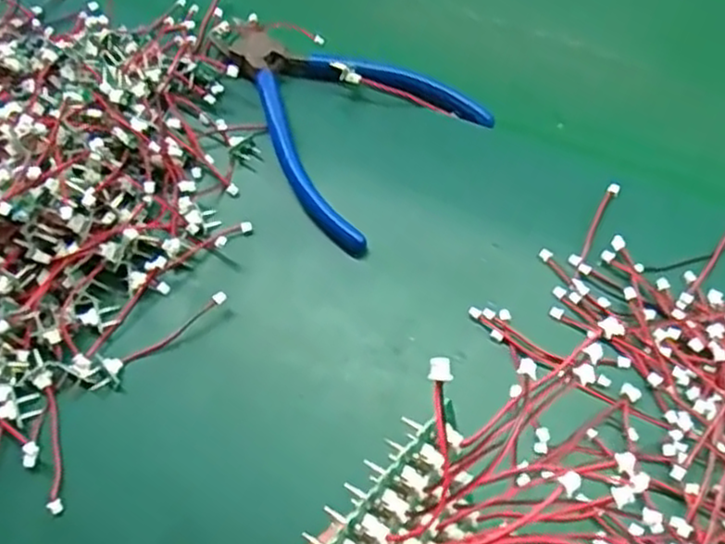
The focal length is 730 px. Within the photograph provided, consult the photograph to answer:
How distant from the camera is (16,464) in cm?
29.7

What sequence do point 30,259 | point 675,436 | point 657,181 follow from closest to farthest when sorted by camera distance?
point 675,436 < point 30,259 < point 657,181

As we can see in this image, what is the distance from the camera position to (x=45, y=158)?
1.002ft

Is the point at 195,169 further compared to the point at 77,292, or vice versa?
the point at 195,169

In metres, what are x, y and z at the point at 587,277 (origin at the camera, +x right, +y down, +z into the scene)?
(0.098, 0.002, 0.316)

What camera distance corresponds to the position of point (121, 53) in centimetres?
38.0

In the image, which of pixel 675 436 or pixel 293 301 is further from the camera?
pixel 293 301

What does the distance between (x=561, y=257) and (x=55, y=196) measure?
0.718 feet

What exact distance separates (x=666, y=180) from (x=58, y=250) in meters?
0.280

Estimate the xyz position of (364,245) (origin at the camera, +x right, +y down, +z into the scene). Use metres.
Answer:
(0.001, -0.012, 0.329)

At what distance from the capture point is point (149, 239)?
0.330 metres

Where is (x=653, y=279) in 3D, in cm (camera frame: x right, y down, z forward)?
(12.5, 0.3, 31.3)

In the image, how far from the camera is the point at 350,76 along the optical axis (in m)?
0.361

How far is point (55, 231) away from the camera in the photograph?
0.321 m

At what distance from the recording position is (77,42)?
37.6cm

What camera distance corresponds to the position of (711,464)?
0.271 meters

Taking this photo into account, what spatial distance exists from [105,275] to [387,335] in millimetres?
127

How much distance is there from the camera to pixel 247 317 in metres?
0.326

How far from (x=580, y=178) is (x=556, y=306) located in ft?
0.229

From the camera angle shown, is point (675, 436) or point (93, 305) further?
point (93, 305)

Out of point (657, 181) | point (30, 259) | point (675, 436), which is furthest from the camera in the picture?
point (657, 181)

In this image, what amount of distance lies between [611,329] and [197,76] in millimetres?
230

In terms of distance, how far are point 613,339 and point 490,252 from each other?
0.065 m
